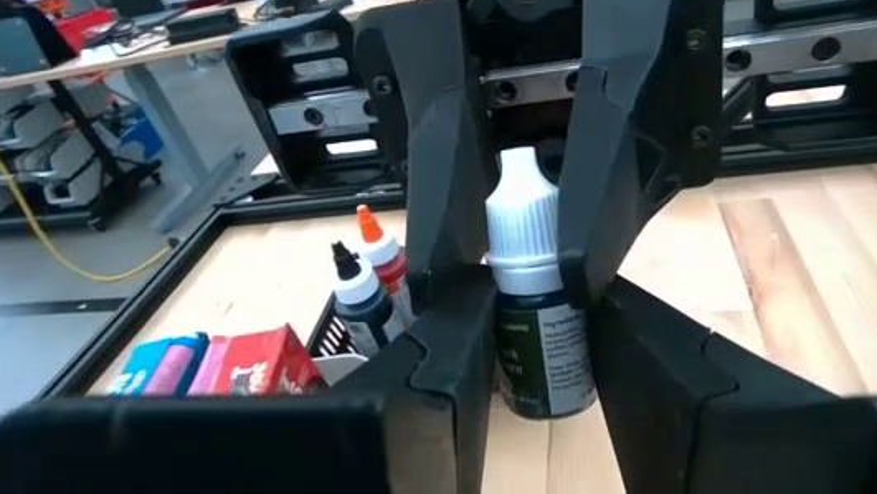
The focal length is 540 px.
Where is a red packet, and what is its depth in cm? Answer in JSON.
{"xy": [266, 362], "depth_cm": 25.2}
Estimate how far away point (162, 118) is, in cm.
247.1
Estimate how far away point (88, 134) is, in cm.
253.1
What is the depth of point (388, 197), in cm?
56.6
